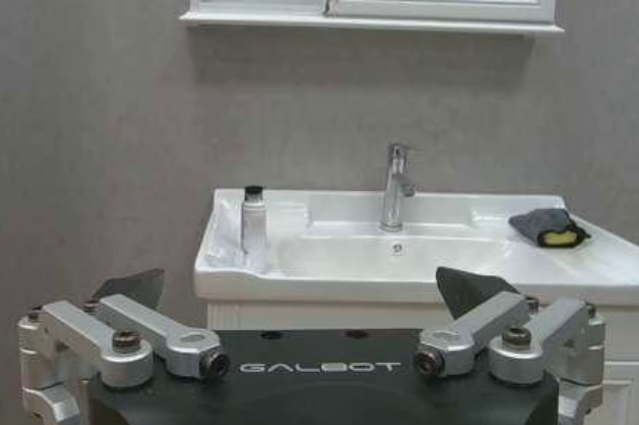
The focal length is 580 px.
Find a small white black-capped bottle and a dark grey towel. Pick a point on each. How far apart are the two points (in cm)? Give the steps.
Small white black-capped bottle: pixel (254, 205), depth ≈ 95.7 cm
Dark grey towel: pixel (540, 222), depth ≈ 118.8 cm
Offset in the image plane ≈ 58.3 cm
Depth offset = 118.8 − 95.7 = 23.1 cm
Total distance = √(offset in the image plane² + depth offset²) = √(58.3² + 23.1²) = 62.7 cm
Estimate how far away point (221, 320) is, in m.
0.909
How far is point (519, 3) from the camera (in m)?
1.180
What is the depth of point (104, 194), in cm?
132.8
